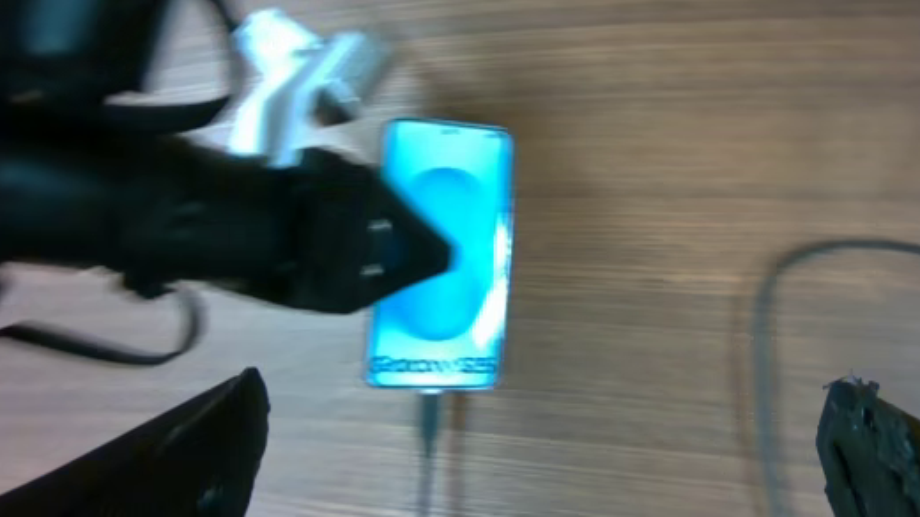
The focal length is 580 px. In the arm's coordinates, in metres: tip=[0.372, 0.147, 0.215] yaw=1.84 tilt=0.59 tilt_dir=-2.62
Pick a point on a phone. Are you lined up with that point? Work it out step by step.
Phone: pixel (437, 323)
Spot straight below the gripper: (613, 316)
Gap right in the picture ≈ -0.092 m
Gap up in the picture ≈ -0.004 m
Picture right, in the arm's axes = (cos(yaw), sin(yaw)) = (cos(1.84), sin(1.84)) = (-0.266, 0.964)
Picture up, in the arm's axes = (-sin(yaw), cos(yaw)) = (-0.964, -0.266)
Move = gap right × picture right + gap up × picture up = -0.092 × (-0.266, 0.964) + (-0.004) × (-0.964, -0.266) = (0.028, -0.088) m
Target = tip + move = (0.372, 0.147) + (0.028, -0.088) = (0.400, 0.059) m
Distance to move = √(0.028² + (-0.088)²) = 0.092 m
Lined up (within 0.02 m)? 0.092 ≥ 0.02, so no
